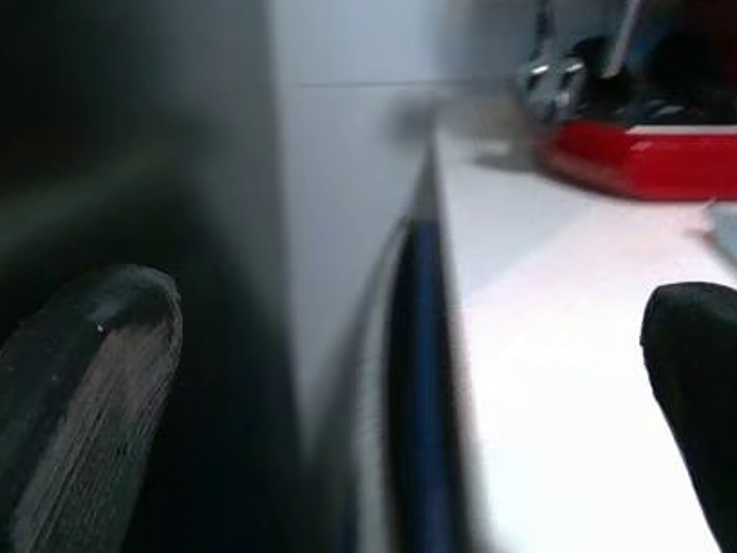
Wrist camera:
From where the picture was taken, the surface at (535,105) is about 44.1 centimeters away.
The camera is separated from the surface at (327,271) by 67.6 centimeters.
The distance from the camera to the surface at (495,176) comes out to 47.9 centimeters.
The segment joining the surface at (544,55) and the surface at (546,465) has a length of 31.0 centimeters.
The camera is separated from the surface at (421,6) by 58.6 centimeters.
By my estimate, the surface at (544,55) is 44.0 centimeters from the camera.
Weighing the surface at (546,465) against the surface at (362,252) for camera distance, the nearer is the surface at (546,465).
